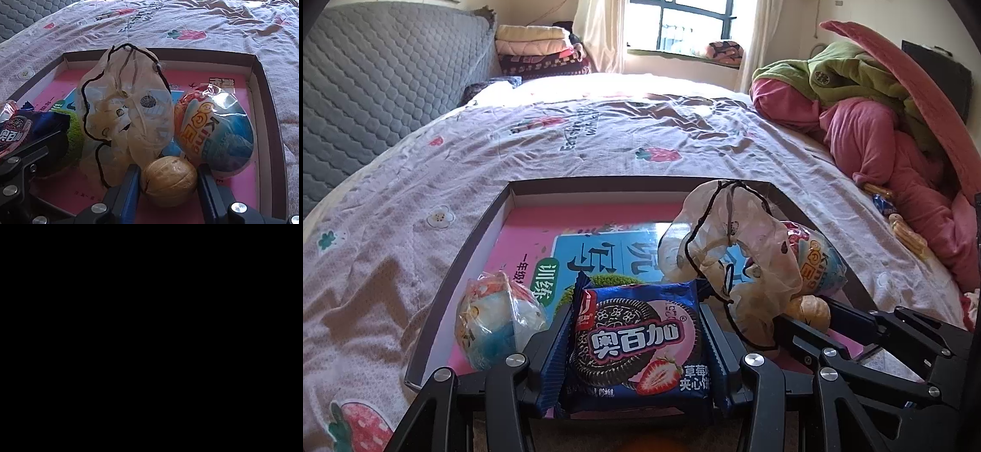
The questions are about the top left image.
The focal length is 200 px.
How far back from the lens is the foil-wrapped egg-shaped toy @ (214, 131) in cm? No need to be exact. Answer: 12 cm
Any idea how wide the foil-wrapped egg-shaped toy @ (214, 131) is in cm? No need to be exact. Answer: 5 cm
